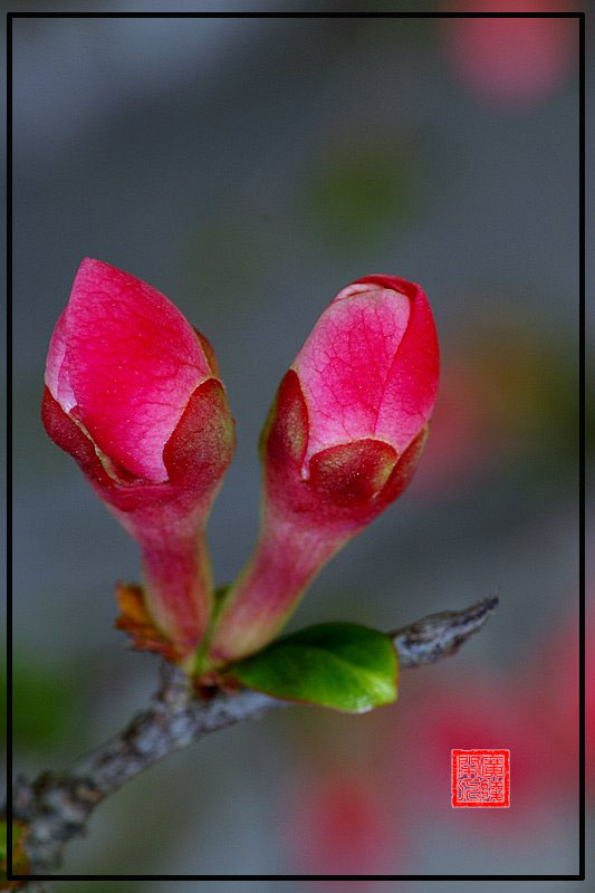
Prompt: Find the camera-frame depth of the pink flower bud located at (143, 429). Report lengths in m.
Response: 0.079 m

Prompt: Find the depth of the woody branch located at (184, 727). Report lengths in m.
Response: 0.097 m

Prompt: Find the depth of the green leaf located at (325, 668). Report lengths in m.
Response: 0.089 m

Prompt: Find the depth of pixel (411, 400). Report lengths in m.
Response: 0.079 m

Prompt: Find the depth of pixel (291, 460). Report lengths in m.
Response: 0.083 m

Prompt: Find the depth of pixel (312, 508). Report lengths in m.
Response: 0.086 m

